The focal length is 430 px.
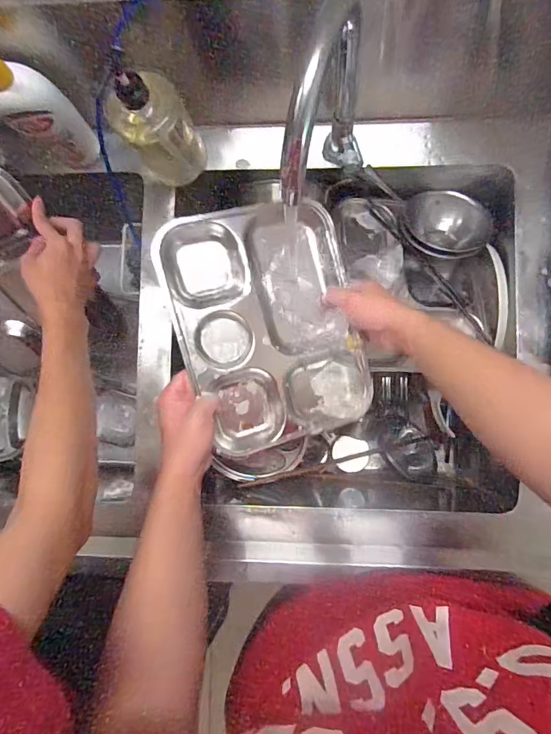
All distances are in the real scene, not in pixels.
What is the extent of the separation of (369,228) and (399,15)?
1.120ft

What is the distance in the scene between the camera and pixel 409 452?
0.817 m

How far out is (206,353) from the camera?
0.529 meters

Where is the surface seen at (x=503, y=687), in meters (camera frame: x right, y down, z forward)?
(0.134, 0.188, 0.243)

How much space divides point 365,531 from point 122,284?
634 mm

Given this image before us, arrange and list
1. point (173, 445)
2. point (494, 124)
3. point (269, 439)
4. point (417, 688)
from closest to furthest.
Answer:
point (417, 688)
point (173, 445)
point (269, 439)
point (494, 124)

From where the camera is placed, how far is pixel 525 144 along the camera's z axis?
601 mm

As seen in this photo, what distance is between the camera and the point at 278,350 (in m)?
0.554

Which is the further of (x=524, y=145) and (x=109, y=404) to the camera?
(x=109, y=404)

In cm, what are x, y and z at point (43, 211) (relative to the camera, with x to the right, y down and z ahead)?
(-30.0, -20.3, 57.2)

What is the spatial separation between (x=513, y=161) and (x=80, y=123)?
0.625 metres

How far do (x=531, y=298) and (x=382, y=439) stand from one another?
364 millimetres

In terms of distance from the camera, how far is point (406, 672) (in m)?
0.281

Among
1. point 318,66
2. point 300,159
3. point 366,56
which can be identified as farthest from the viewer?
point 366,56

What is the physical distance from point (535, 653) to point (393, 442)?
0.564 meters

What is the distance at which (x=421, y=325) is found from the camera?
1.585 ft

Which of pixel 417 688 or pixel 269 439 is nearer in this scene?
pixel 417 688

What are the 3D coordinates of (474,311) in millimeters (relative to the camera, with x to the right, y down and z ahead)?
(319, -89, 668)

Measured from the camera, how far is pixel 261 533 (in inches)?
23.60

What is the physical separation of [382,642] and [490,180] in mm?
617

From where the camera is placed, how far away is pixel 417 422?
32.21 inches

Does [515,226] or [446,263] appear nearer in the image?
[515,226]

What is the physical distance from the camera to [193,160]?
2.081ft
